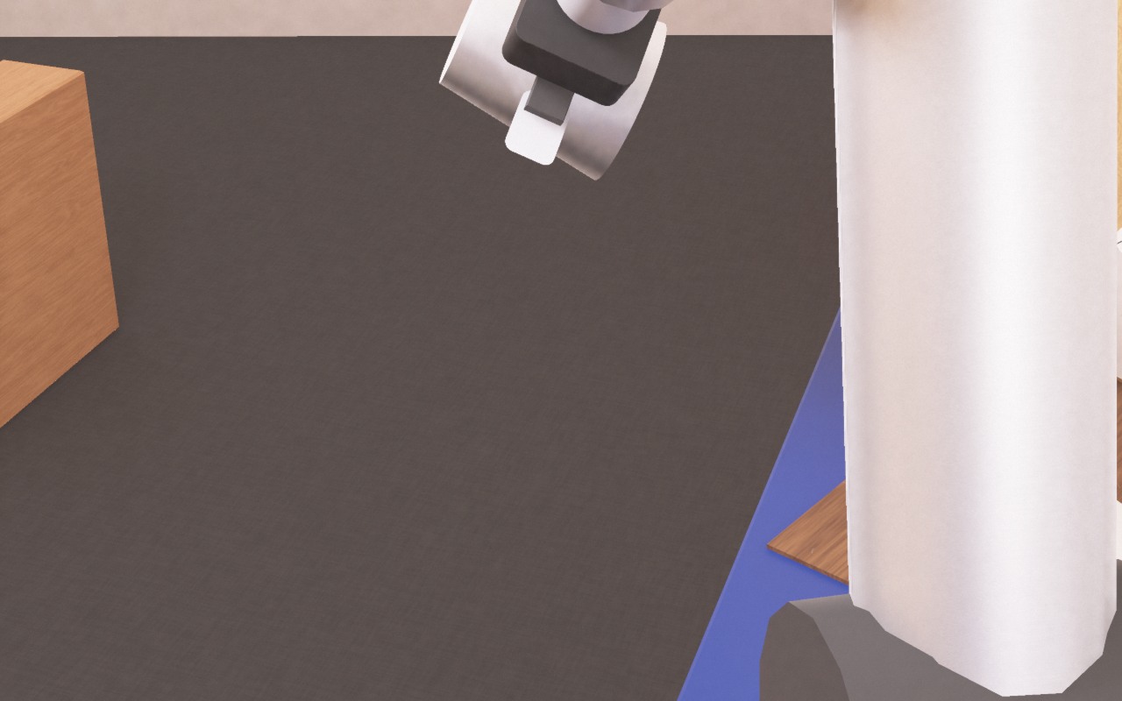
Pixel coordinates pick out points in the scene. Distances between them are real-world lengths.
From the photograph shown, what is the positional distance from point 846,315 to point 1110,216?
0.061 metres

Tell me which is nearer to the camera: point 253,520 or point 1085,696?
point 1085,696

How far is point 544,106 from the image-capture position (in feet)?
2.542

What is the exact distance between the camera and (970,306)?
0.360 meters

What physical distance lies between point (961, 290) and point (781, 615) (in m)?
0.099

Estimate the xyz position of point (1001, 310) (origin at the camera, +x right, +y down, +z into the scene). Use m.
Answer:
(0.093, -0.008, 0.358)

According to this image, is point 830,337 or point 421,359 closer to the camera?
point 830,337

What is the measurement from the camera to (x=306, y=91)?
3.798 m

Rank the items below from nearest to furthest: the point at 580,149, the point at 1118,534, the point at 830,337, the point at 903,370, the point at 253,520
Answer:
1. the point at 903,370
2. the point at 1118,534
3. the point at 580,149
4. the point at 830,337
5. the point at 253,520

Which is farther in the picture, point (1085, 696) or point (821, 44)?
point (821, 44)

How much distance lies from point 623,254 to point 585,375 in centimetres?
44.2

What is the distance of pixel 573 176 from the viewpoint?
3406 millimetres

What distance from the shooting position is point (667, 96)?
3791 millimetres

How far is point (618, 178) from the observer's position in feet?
11.157

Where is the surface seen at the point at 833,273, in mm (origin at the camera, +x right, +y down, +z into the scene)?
(489, -138, 3045)

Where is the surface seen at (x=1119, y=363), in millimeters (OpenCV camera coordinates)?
(305, 7, 925)

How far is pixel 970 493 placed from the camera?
368mm

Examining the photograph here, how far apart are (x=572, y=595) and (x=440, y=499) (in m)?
0.289

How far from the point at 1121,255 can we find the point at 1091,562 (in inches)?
22.41

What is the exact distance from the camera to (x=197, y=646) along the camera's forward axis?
2.136m

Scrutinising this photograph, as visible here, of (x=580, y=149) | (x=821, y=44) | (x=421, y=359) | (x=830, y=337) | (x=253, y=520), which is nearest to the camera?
(x=580, y=149)

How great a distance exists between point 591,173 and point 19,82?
6.343 feet

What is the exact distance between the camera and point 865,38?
1.190 feet
